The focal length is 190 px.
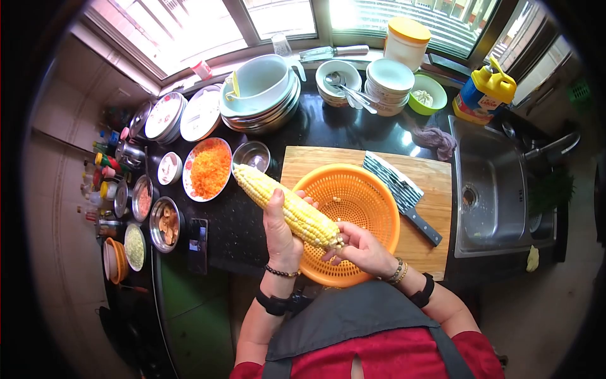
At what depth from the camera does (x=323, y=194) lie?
0.44 meters

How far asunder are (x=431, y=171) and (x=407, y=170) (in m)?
0.07

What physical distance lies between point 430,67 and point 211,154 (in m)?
0.67

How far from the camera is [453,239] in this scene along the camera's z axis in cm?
40.7

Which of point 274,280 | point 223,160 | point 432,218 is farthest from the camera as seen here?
point 223,160

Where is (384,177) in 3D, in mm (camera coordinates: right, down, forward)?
(165, -50, 431)

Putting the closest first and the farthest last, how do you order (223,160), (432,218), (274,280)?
(274,280) → (432,218) → (223,160)

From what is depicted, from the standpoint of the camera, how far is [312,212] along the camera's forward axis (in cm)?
29.4

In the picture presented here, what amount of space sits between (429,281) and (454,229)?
234 mm

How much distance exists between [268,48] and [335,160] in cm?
40.5

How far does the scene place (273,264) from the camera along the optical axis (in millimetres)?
279

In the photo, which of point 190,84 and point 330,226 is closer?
point 330,226

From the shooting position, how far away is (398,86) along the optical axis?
0.34 metres

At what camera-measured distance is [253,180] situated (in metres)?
0.29

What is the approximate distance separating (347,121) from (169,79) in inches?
28.24

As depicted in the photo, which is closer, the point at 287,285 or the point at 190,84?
the point at 287,285

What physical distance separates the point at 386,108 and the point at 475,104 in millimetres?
291

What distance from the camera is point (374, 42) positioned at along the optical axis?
402mm

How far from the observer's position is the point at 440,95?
0.40 metres

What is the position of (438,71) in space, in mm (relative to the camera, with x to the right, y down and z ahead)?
(355, -361, 371)

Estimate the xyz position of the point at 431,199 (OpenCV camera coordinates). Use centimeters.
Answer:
(28.8, 0.3, 41.2)

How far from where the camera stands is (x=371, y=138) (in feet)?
1.87
